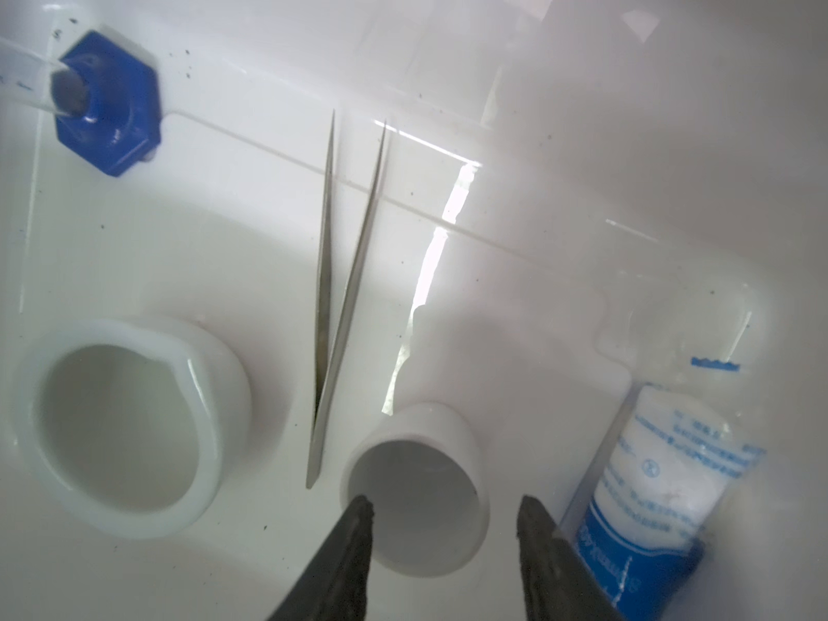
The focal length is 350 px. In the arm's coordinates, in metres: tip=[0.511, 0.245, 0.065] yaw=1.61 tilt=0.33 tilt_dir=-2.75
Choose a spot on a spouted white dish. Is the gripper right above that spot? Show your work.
Spouted white dish: pixel (226, 398)
Going straight down, the gripper lands at: (450, 431)
Error right in the picture ~ -0.071 m
Error up in the picture ~ 0.022 m
Picture right, in the arm's axes = (cos(yaw), sin(yaw)) = (cos(1.61), sin(1.61)) = (-0.039, 0.999)
Picture up, in the arm's axes = (-sin(yaw), cos(yaw)) = (-0.999, -0.039)
Move = error right * picture right + error up * picture up = -0.071 * (-0.039, 0.999) + 0.022 * (-0.999, -0.039) = (-0.019, -0.072) m
Goal = tip + move = (0.511, 0.245) + (-0.019, -0.072) = (0.492, 0.173) m
Distance to move = sqrt((-0.019)**2 + (-0.072)**2) = 0.074 m
Lined up (within 0.02 m)? 0.074 >= 0.02, so no
